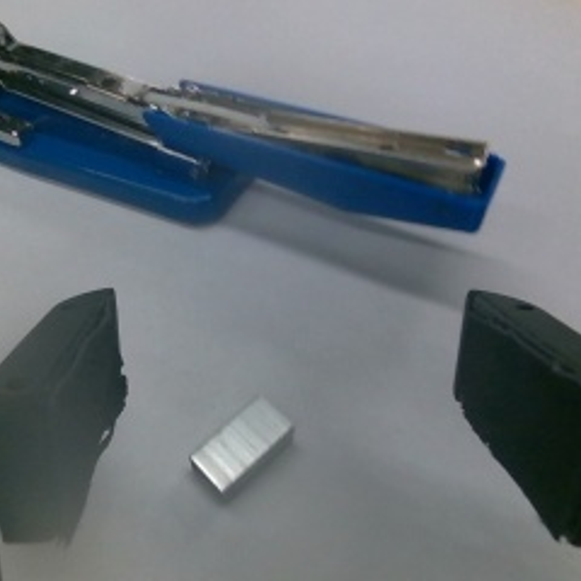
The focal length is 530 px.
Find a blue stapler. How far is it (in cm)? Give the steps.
Location: (168, 148)
Endpoints: (199, 221), (231, 92)
Apparent span = sqrt((231 - 199)**2 + (221 - 92)**2) = 133 px
True span ~ 4.6 cm
Depth = focal length * true span / apparent span = 530 * 4.6 / 133 = 18.3 cm
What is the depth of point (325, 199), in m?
0.16
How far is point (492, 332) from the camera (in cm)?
8.5
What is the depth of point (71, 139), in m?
0.21
